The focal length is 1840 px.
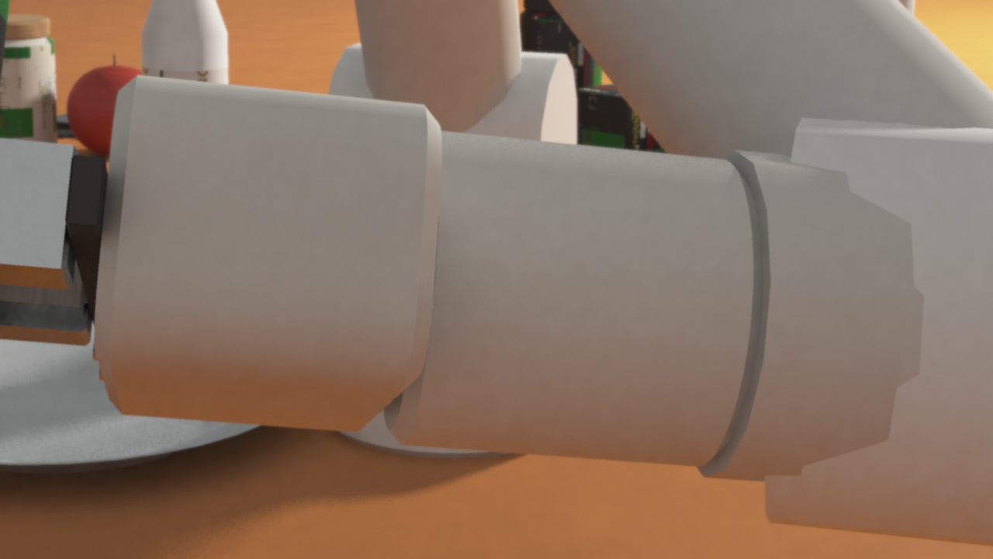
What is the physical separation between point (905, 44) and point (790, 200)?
0.087 m

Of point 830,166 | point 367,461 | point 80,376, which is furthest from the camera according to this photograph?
point 80,376

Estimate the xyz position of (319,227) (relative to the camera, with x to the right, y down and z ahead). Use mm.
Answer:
(-33, -10, 340)

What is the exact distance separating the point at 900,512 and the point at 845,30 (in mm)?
124

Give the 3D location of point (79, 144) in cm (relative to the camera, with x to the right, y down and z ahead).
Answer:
(-36.9, -11.9, 162.8)

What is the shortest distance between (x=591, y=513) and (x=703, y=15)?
1.195 ft

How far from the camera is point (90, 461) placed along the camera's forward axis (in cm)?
78.8

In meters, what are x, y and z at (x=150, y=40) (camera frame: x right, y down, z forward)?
(-0.240, -0.166, 1.277)

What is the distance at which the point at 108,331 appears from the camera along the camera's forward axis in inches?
13.20

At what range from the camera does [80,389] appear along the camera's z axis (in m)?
0.939

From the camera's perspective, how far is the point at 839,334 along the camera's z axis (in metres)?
0.380

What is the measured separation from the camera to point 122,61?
2153 mm

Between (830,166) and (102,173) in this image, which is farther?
(830,166)

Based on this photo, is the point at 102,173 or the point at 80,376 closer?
the point at 102,173

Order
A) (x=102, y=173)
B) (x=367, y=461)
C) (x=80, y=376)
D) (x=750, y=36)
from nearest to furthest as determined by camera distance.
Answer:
(x=102, y=173) < (x=750, y=36) < (x=367, y=461) < (x=80, y=376)

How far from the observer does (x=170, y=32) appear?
127.0 centimetres

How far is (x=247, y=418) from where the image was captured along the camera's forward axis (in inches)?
16.57

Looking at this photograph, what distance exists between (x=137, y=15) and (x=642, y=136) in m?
1.274

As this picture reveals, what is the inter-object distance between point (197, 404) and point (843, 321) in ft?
0.454

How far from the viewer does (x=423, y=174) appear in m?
0.345

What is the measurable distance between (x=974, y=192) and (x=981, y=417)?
0.048 metres

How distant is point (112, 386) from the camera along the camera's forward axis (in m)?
0.379
